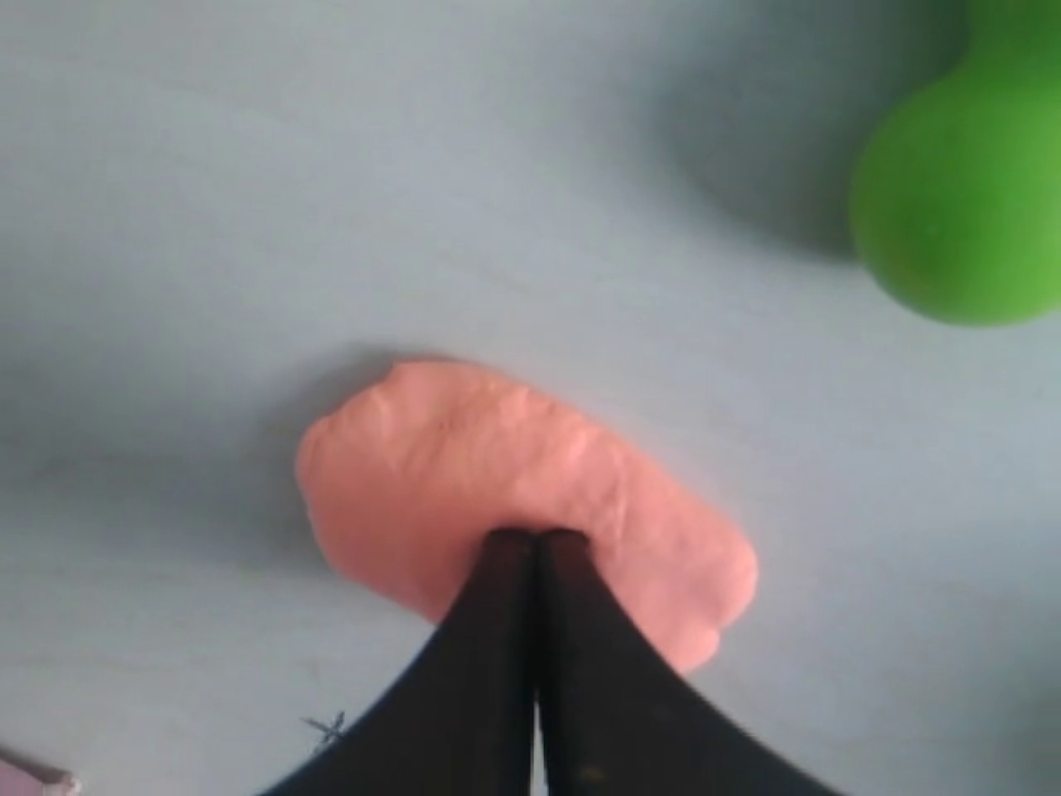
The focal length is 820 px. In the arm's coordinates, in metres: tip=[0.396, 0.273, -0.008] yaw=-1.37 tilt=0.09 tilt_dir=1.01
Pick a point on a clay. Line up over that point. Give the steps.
Clay: pixel (448, 455)
Going straight down, the gripper lands at: (540, 563)
Error right in the picture ~ -0.014 m
Error up in the picture ~ 0.020 m
Picture right, in the arm's axes = (cos(yaw), sin(yaw)) = (cos(-1.37), sin(-1.37)) = (0.199, -0.980)
Picture up, in the arm's axes = (-sin(yaw), cos(yaw)) = (0.980, 0.199)
Move = error right * picture right + error up * picture up = -0.014 * (0.199, -0.980) + 0.020 * (0.980, 0.199) = (0.017, 0.018) m
New position = tip + move = (0.396, 0.273) + (0.017, 0.018) = (0.413, 0.291) m
Distance to move = sqrt(0.017**2 + 0.018**2) = 0.025 m
Already lined up (within 0.02 m)? 0.025 >= 0.02, so no
